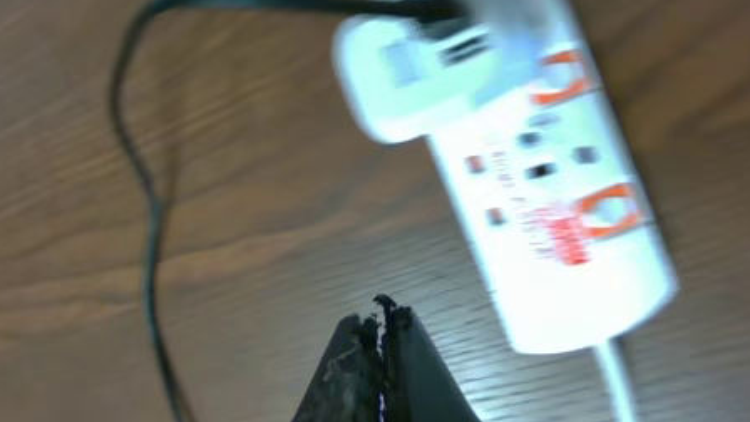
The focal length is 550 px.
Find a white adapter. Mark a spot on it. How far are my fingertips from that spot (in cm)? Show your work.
Where the fingertips would meet: at (361, 359), depth ≈ 9.5 cm
White adapter: at (489, 86), depth ≈ 18.1 cm
Forward = object depth - fingertip depth = 18.1 - 9.5 = 8.6 cm
Right of the fingertips ≈ 4.3 cm
Down from the fingertips ≈ -5.9 cm
Distance = sqrt(forward^2 + right^2 + down^2) = sqrt(8.6^2 + 4.3^2 + (-5.9)^2) = 11.3 cm
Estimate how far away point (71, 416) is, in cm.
33.9
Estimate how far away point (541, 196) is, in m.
0.210
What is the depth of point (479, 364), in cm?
25.2
